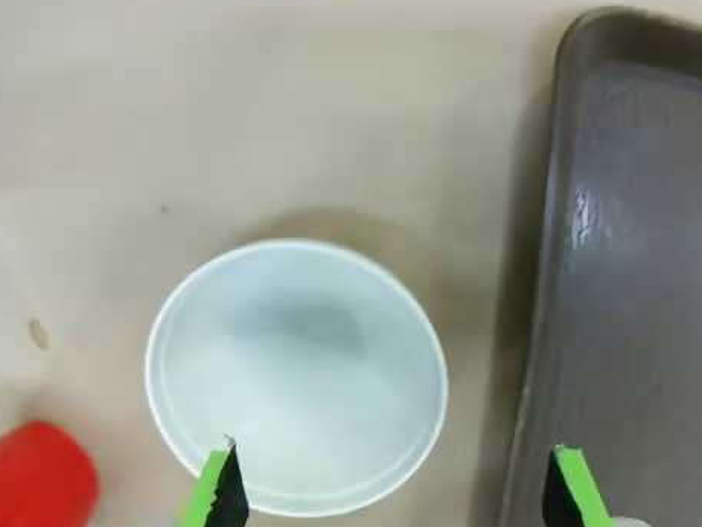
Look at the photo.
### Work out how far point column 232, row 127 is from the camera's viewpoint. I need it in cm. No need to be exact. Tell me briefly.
The camera is 22 centimeters from point column 232, row 127.

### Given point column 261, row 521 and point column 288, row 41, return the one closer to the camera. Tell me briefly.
The nearer one is point column 288, row 41.

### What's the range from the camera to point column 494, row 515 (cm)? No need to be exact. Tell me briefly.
Around 26 centimeters.

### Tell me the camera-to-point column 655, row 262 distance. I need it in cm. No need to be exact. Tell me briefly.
22 centimeters from the camera.

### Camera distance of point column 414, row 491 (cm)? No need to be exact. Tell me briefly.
Its depth is about 26 centimeters.

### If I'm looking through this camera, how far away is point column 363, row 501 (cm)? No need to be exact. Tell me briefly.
It's roughly 20 centimeters from the lens.

